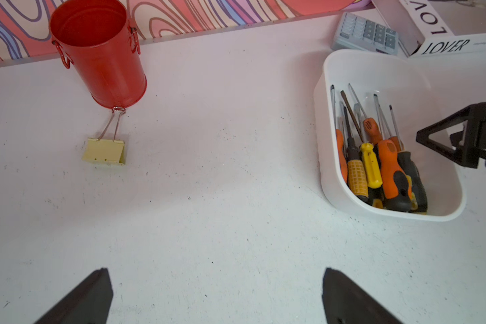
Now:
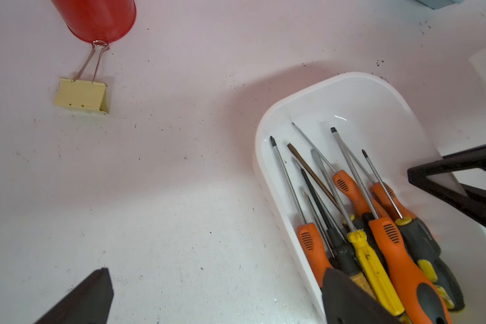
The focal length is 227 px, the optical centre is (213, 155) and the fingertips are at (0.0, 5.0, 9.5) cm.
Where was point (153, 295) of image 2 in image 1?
[163, 322]
